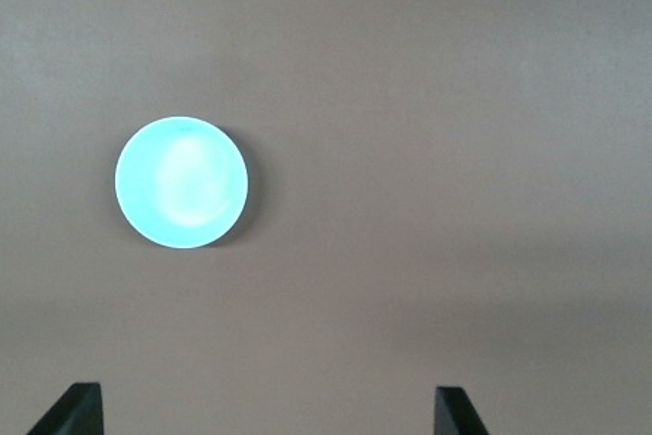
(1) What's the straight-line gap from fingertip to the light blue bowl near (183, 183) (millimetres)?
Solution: 403
